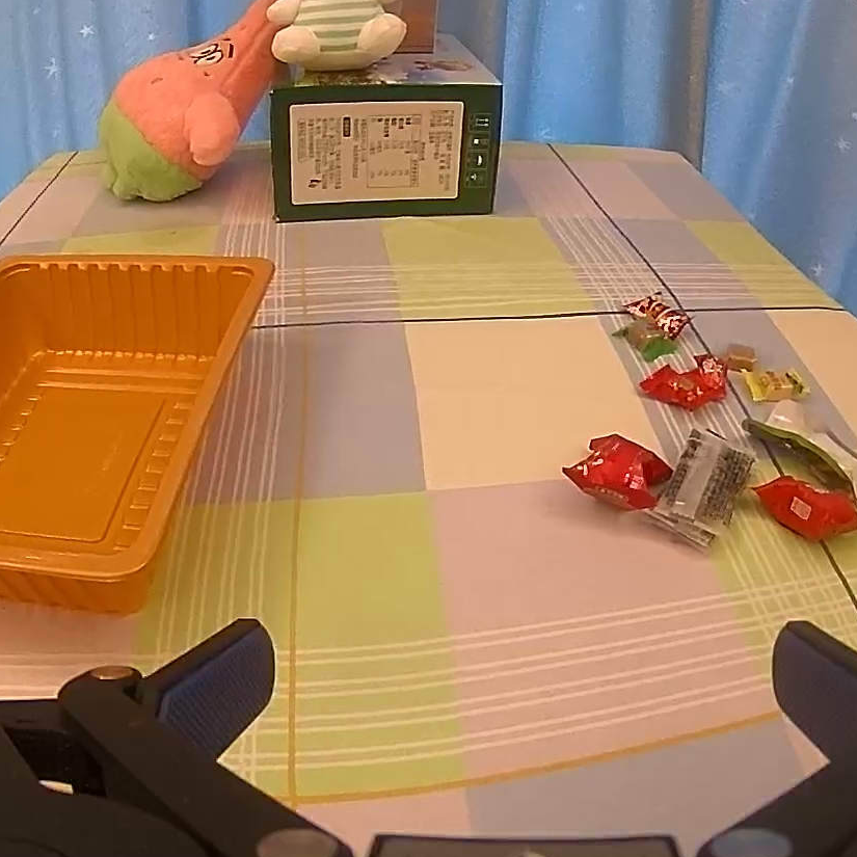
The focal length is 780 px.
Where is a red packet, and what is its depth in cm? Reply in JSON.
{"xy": [617, 473], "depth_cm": 40.5}
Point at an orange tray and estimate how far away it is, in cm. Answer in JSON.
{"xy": [23, 463], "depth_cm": 39.5}
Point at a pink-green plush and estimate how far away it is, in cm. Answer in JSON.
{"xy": [172, 122], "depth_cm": 61.8}
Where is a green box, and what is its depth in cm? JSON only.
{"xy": [398, 135], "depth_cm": 63.5}
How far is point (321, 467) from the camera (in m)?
0.428
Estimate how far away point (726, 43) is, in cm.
87.4
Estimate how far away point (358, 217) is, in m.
0.672
